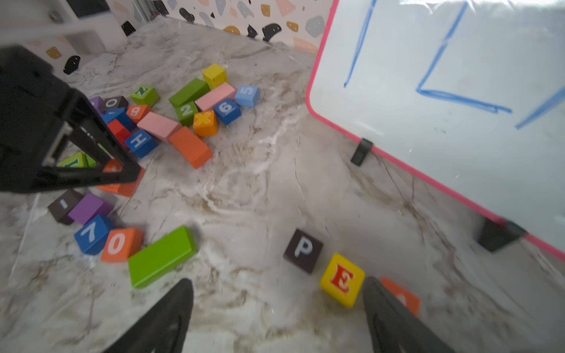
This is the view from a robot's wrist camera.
If every pixel's x is replaced by the image width minus x, which side of the block at pixel x=159, y=258 does the yellow cube at pixel x=344, y=276 land on, left or right?

left

Someone named the side of the yellow cube at pixel x=344, y=276 that the block at pixel x=159, y=258 is on and got it right. Which side did they name, right or left?

left

